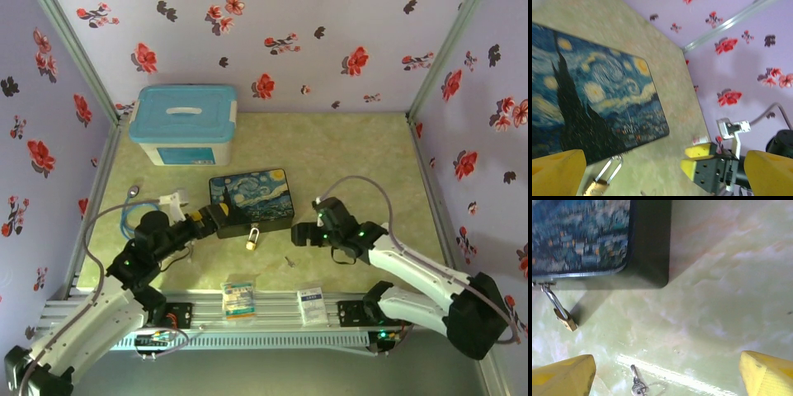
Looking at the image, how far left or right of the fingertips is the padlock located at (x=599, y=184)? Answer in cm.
The lateral shift required before the jaws line up with the padlock located at (x=599, y=184) is 9.6 centimetres to the left.
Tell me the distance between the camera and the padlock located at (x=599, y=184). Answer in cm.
The padlock located at (x=599, y=184) sits 23.6 centimetres from the camera.
